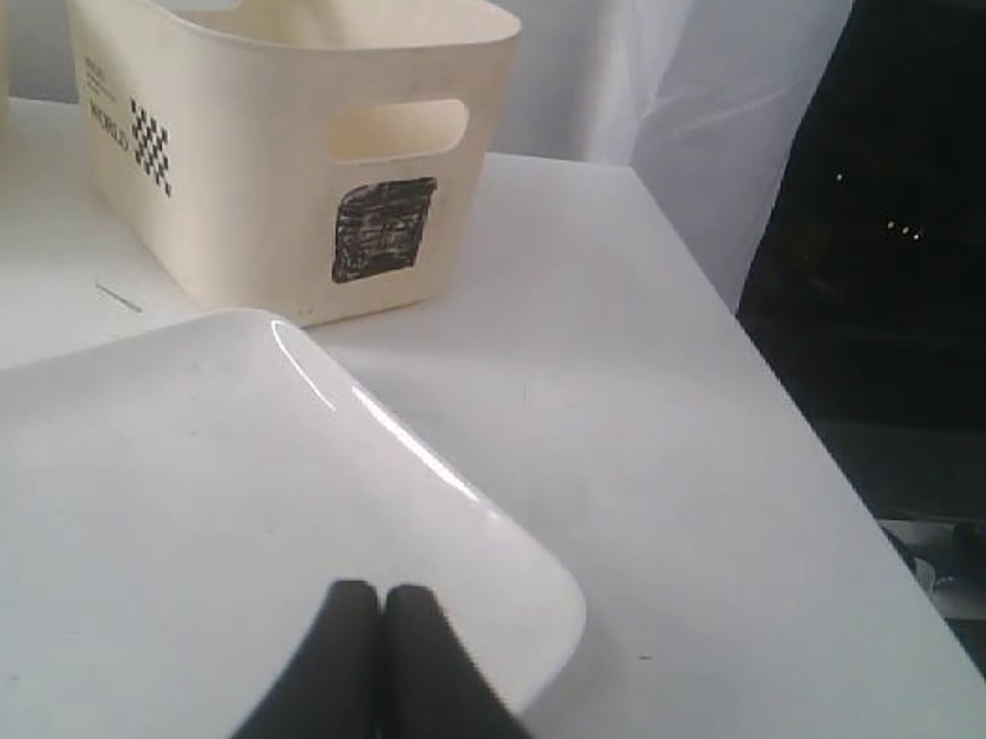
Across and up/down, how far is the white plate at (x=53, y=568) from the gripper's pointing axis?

11.7 cm to the left, 10.2 cm down

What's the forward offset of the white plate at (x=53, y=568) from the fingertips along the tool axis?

~19.4 cm

